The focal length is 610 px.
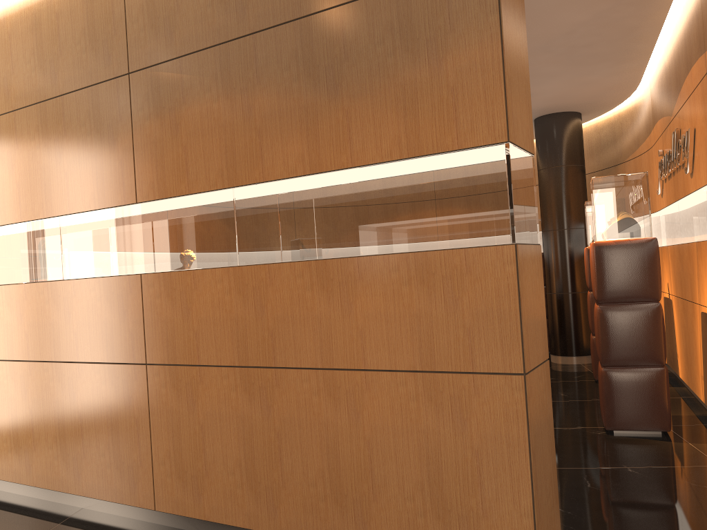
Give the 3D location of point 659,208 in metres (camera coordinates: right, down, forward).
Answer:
(3.42, -0.64, 6.84)

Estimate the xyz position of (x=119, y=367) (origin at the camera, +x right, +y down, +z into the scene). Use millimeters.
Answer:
(-1376, 602, 3595)

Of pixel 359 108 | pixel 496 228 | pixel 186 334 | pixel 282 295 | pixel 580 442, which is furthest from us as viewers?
pixel 580 442

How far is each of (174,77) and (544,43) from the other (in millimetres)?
3562

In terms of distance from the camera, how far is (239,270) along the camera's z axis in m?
3.12

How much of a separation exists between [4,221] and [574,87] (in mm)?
5866

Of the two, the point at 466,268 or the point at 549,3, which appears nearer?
the point at 466,268

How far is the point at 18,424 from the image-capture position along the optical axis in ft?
13.5

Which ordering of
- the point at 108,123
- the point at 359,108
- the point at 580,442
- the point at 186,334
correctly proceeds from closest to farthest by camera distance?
the point at 359,108, the point at 186,334, the point at 108,123, the point at 580,442

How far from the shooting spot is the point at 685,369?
585 centimetres

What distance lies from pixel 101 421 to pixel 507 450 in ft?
8.12

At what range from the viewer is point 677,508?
3.29 meters

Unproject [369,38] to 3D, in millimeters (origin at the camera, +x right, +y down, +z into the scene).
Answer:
(69, -1004, 2720)

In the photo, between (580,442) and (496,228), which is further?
(580,442)

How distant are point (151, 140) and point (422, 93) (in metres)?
1.65

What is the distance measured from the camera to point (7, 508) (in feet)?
13.0

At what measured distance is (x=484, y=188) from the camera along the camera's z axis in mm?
2476

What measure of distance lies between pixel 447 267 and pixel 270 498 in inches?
58.8

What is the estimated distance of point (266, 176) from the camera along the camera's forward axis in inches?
119

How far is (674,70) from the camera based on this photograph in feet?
17.7

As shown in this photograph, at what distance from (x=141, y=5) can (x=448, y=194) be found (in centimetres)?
215

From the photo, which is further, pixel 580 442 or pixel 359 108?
pixel 580 442

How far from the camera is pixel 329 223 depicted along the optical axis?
2848 millimetres
